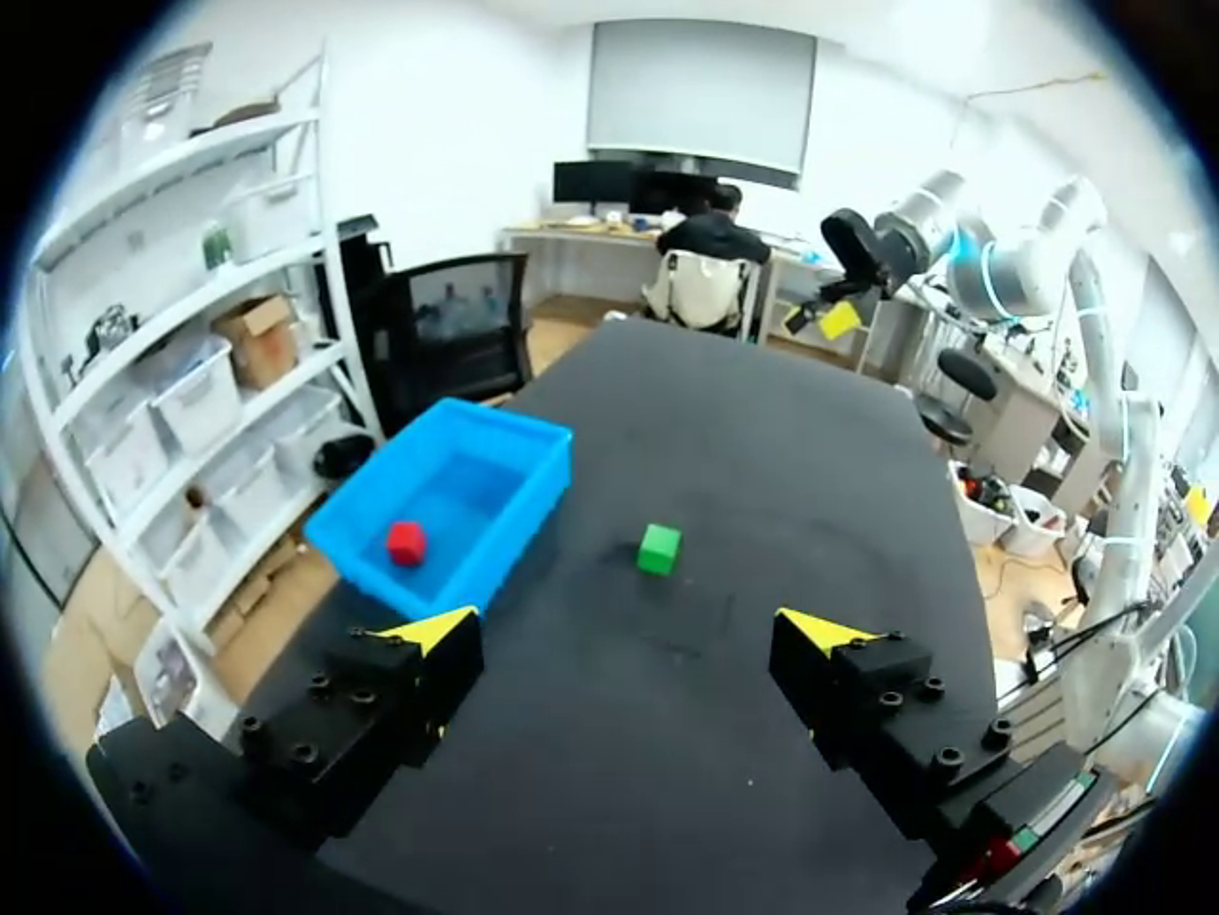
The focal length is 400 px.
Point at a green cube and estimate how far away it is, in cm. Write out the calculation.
Pixel: (658, 551)
Edge pixels: (653, 572), (664, 527)
Size in pixels = sqrt((664 - 653)^2 + (572 - 527)^2) = 46 px
Physical size: about 4.1 cm
Distance from the camera = focal length * physical size / size in pixels = 400 * 4.1 / 46 = 35.7 cm
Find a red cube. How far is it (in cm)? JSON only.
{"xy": [408, 542], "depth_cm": 31.7}
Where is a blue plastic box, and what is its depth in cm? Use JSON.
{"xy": [480, 475], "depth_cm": 43.5}
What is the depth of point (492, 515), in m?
0.39
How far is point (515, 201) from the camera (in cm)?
229.9
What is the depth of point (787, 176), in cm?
227.3
